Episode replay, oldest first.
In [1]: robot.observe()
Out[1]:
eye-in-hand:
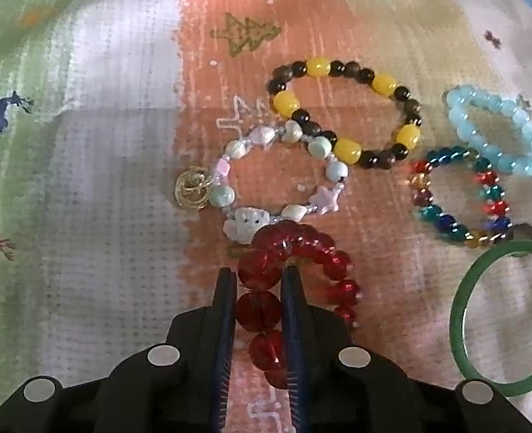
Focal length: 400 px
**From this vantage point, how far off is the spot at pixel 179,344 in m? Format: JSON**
{"answer_m": 0.084}

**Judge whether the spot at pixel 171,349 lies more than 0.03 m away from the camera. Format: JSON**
{"answer": true}

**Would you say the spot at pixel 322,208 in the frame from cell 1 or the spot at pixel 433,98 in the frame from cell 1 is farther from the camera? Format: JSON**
{"answer": "spot at pixel 433,98 in the frame from cell 1"}

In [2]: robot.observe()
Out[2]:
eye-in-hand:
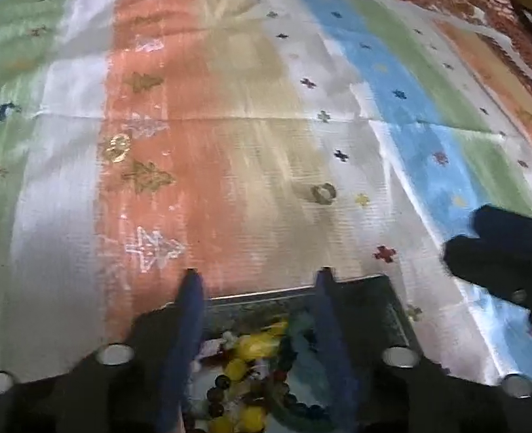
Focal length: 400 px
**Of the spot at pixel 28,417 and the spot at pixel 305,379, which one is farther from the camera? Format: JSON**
{"answer": "spot at pixel 305,379"}

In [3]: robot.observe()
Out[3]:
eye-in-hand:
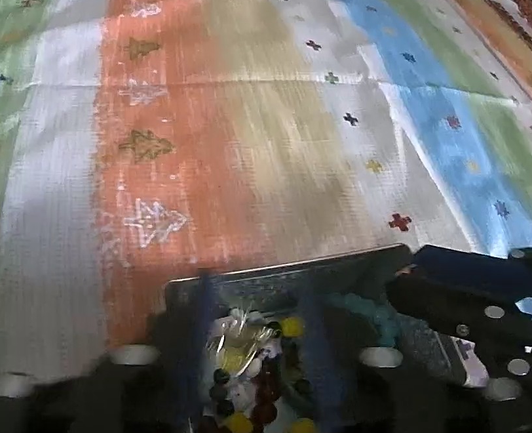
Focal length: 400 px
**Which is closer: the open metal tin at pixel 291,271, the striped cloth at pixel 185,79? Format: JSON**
{"answer": "open metal tin"}

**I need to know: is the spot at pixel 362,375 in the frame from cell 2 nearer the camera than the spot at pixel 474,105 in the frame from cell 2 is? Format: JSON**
{"answer": true}

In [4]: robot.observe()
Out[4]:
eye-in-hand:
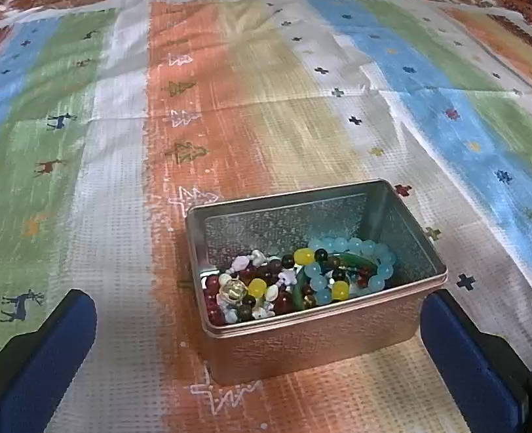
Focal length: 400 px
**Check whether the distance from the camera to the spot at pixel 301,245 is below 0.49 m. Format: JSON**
{"answer": true}

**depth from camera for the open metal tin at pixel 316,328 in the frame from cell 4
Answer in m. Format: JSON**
{"answer_m": 0.207}

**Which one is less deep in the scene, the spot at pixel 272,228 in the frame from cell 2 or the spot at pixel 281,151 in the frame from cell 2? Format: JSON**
{"answer": "spot at pixel 272,228 in the frame from cell 2"}

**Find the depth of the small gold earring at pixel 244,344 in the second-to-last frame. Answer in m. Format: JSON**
{"answer_m": 0.225}

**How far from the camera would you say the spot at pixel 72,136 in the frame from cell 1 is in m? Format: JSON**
{"answer_m": 0.185}

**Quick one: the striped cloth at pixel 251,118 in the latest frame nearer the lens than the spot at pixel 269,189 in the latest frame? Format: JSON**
{"answer": false}

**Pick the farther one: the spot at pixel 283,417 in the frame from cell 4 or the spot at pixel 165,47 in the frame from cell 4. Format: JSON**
{"answer": "spot at pixel 165,47 in the frame from cell 4"}

